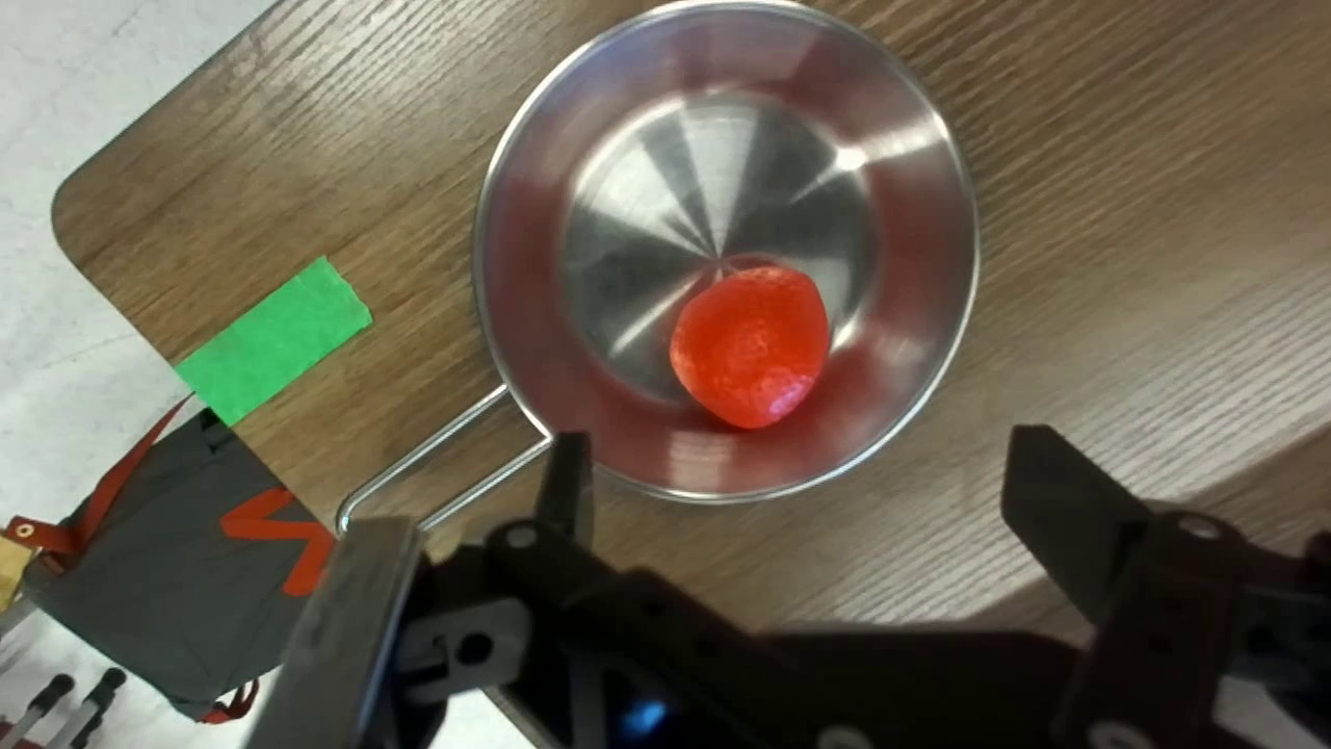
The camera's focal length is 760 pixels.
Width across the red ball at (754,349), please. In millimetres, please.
51 mm
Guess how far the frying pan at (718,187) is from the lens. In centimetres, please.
23.2 cm
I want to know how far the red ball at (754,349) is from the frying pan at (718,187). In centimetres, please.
5.0 cm
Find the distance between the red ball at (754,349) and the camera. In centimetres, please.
23.3 cm
